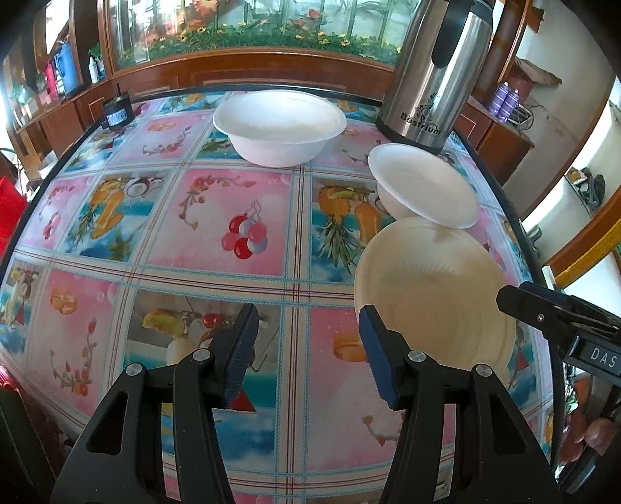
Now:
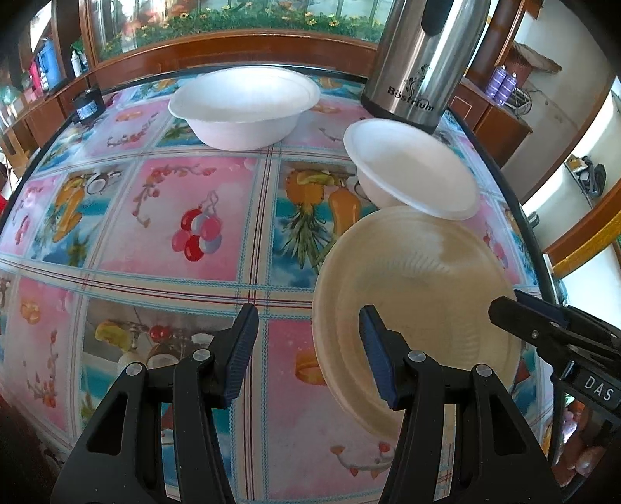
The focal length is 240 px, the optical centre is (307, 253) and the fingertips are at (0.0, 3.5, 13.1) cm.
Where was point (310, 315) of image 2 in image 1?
[344, 305]
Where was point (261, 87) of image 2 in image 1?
[293, 111]
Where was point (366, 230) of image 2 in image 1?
[388, 237]
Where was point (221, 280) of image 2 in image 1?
[269, 275]
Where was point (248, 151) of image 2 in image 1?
[284, 167]
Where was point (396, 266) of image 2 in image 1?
[414, 268]
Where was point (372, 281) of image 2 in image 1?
[394, 280]
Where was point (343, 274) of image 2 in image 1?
[371, 273]
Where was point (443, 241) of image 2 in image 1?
[451, 247]
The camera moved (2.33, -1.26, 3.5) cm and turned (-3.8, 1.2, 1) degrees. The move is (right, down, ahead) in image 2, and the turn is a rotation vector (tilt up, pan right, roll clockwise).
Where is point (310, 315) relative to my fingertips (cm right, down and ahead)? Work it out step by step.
Same point in image 1: (344, 305)
Lens distortion: small
Corrected for the turn = (344, 305) rotated by (3.8, -1.2, -1) degrees = (339, 288)
Disparity in x = 339 − 310 = 29 px
Pixels from centre = 339 − 307 = 32 px
Depth = (focal length × move right − pixels from centre × move ahead) / disparity = (240 × 2.33 − 32 × 3.5) / 29 = (559.2 − 112) / 29 = 447.2 / 29 = 15.4 cm
Right of the camera = (x − centre x) × depth / focal length = (310 − 307) × 15.4 / 240 = 0.2 cm
Down from the camera = (y − centre y) × depth / focal length = (315 − 253) × 15.4 / 240 = 4.0 cm
Offset = (right, down, depth) − fingertips = (0.2, 4.0, 15.4) − (0.0, 3.5, 13.1) = (0.2, 0.5, 2.3) cm
Between the fingers? no
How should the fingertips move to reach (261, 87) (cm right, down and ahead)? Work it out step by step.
Same point in image 1: (293, 111)
Lens distortion: too large to triangulate
Depth ≈ 22.8 cm
Right of the camera ≈ -5.4 cm
Down from the camera ≈ -19.4 cm
Offset = (right, down, depth) − fingertips = (-5.4, -19.4, 22.8) − (0.0, 3.5, 13.1) = (-5.4, -22.9, 9.7) cm
Between the fingers? no
